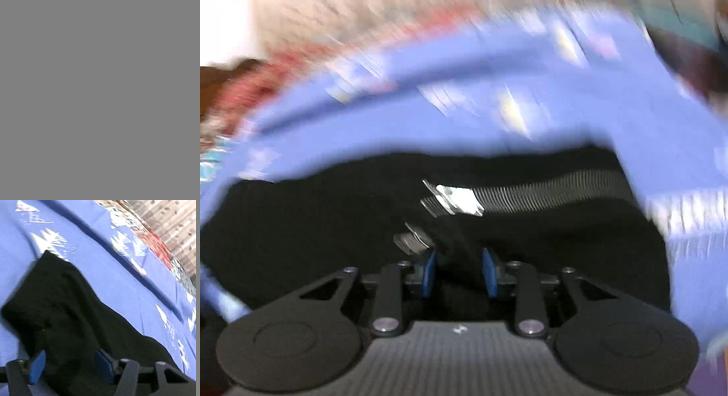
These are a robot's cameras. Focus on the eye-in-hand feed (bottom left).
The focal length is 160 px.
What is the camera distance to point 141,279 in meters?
0.632

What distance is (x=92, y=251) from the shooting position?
0.491 metres

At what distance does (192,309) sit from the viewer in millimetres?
813

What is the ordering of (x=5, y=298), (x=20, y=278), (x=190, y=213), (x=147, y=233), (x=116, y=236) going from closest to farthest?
(x=5, y=298), (x=20, y=278), (x=116, y=236), (x=147, y=233), (x=190, y=213)

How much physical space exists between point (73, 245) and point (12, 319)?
308 millimetres

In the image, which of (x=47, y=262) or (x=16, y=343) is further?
(x=47, y=262)

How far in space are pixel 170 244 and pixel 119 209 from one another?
2.741ft

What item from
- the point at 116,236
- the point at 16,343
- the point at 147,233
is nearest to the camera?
the point at 16,343

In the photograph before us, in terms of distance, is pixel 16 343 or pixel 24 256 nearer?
pixel 16 343

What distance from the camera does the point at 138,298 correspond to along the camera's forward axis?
529 mm

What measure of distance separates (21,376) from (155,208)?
146.6 centimetres

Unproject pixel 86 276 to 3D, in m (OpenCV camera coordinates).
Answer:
(-0.026, -0.048, 0.374)

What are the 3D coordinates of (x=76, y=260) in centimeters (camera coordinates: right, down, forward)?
(-4.9, -9.0, 38.7)

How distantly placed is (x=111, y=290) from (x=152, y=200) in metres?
1.147

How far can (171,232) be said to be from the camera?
1283 millimetres

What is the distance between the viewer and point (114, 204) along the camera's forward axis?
0.752 metres

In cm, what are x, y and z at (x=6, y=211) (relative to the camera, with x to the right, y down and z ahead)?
(-20.6, -21.4, 30.8)

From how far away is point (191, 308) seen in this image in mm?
805

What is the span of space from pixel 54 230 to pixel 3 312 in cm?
30.0

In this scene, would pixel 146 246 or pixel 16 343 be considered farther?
pixel 146 246

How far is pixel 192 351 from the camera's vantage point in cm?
64.9

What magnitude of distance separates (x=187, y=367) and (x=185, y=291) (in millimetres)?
440

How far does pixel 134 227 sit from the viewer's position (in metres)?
0.700
